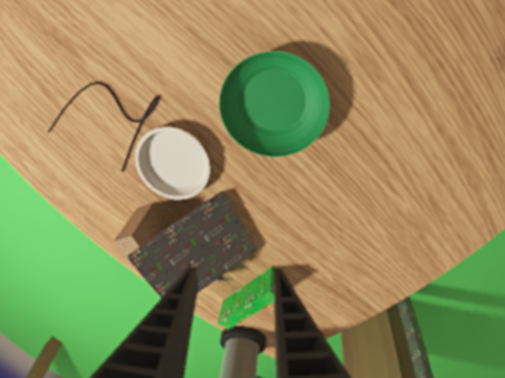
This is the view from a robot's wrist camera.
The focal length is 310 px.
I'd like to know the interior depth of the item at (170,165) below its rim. 1.3 cm
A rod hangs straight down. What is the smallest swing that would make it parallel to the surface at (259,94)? 90°
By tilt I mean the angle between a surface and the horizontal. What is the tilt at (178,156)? 0°
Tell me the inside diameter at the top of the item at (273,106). 11.0 cm
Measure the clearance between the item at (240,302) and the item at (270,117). 18.8 cm
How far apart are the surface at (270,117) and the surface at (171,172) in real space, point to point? 14.5 cm
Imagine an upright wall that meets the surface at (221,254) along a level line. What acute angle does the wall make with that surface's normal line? 37°
